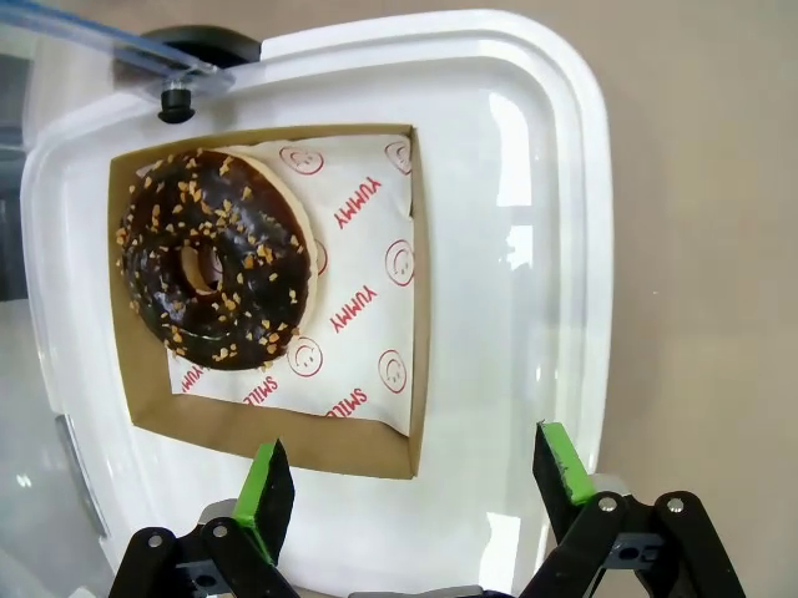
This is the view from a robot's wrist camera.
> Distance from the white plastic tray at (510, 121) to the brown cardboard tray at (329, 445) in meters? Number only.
0.150
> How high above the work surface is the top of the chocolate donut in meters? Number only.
0.041
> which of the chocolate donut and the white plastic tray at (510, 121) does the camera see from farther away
chocolate donut
